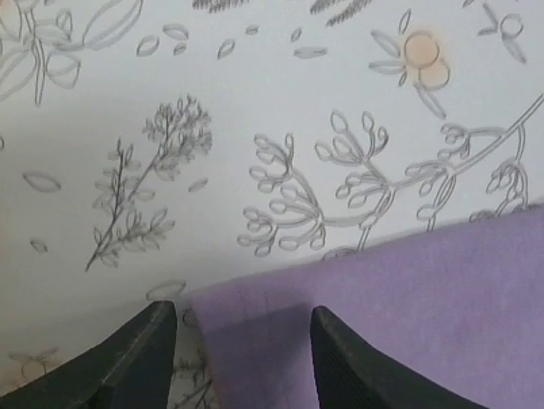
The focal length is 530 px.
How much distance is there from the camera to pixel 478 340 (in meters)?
0.166

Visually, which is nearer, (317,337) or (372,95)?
(317,337)

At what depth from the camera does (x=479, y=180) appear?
6.51 inches

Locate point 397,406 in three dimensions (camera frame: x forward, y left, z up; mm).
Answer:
(75, -18, -29)

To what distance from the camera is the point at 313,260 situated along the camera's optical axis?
15.7 centimetres

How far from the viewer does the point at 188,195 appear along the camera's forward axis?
0.493ft

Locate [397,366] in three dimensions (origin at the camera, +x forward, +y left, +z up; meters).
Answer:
(0.097, -0.023, -0.030)

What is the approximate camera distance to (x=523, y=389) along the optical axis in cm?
16.9

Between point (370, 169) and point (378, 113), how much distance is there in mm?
17

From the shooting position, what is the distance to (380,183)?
160 millimetres

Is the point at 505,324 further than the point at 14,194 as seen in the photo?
Yes

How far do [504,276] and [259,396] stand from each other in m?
0.085

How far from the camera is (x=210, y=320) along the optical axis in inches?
5.95

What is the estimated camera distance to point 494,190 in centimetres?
16.6

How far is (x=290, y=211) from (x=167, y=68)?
0.053 m

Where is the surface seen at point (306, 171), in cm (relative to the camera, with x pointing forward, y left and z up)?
(15.6, -1.0, 0.9)

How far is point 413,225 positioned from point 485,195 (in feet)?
0.081

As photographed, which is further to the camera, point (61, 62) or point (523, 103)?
point (523, 103)

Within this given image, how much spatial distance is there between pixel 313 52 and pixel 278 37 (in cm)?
1.1

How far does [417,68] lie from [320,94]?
0.030 m

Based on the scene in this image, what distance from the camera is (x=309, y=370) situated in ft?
0.515
